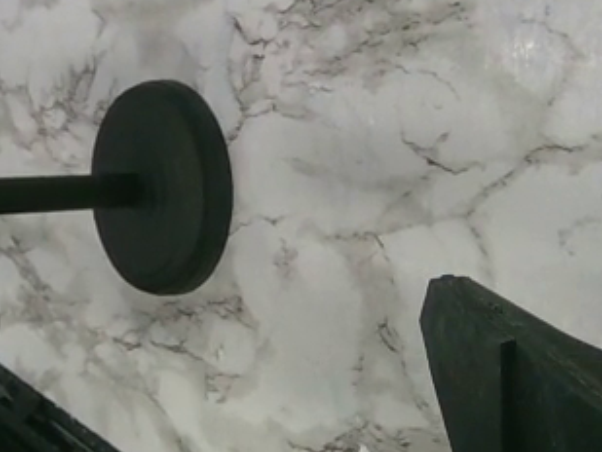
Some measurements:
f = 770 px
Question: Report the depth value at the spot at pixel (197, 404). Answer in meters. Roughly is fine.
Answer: ~0.39 m

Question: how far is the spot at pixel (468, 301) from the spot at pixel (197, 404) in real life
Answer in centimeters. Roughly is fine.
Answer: ~28 cm

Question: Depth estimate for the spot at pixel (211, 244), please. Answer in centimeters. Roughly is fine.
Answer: ~36 cm

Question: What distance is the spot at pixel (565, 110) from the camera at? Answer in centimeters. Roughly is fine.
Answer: ~24 cm

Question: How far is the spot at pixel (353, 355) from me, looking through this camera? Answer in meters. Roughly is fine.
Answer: ~0.31 m

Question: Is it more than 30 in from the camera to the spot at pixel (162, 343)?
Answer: no

